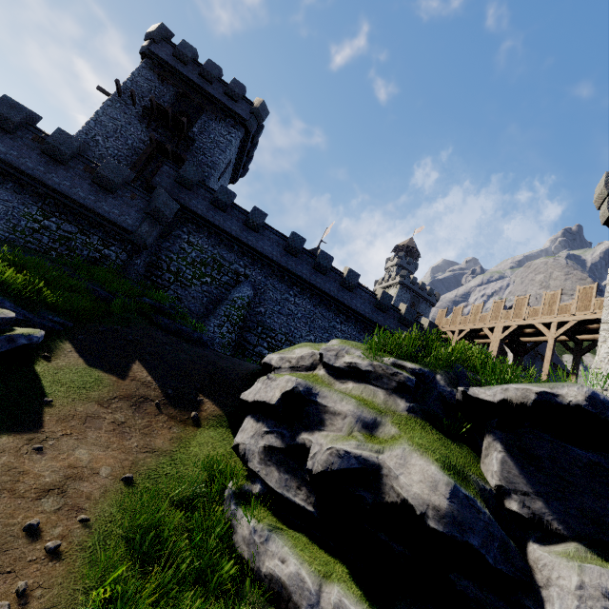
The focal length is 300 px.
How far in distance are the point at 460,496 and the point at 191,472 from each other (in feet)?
23.7

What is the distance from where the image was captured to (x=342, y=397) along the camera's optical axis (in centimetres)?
737

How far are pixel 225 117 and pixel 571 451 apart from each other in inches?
1288

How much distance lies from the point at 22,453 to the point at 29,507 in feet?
4.62

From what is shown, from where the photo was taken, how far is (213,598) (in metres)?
5.53

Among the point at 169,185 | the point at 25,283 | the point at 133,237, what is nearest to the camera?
the point at 25,283

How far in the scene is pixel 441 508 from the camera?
17.2ft

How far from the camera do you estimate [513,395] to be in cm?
548

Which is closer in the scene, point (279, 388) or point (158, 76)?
point (279, 388)

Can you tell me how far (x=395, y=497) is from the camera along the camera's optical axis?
5707 millimetres

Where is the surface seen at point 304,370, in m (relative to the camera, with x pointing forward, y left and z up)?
(9.38, -0.01, -2.04)

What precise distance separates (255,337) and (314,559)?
19.2 m

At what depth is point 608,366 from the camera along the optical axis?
1380cm

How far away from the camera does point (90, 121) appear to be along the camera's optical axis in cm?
2419

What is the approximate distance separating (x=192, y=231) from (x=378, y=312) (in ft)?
58.2

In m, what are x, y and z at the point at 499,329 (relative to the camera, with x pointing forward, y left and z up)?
(24.23, -15.49, -2.01)

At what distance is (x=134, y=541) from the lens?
6191 mm

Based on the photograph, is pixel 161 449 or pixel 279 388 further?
pixel 161 449

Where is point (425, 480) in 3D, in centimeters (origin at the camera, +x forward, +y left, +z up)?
(555, -221, -320)

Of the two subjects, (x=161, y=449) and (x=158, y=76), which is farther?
(x=158, y=76)

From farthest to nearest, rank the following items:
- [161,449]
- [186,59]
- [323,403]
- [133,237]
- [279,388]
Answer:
[186,59] > [133,237] > [161,449] > [279,388] > [323,403]

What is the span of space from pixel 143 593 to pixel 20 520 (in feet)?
8.26

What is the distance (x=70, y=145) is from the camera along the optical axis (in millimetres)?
18453
